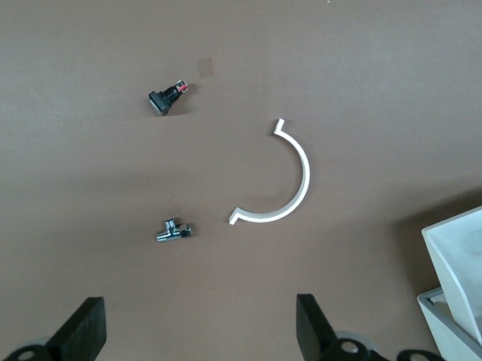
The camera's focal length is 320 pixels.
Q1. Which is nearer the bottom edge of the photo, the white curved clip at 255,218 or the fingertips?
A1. The fingertips are closer to the bottom edge than the white curved clip at 255,218.

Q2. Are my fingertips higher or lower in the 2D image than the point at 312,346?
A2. In the 2D image, the fingertips appear higher than the point at 312,346.

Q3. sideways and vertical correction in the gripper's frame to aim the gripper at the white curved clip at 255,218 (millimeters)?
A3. Move the gripper 64 mm right and 36 mm down.

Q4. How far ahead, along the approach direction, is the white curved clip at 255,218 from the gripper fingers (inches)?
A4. About 15.3 in, forward only.

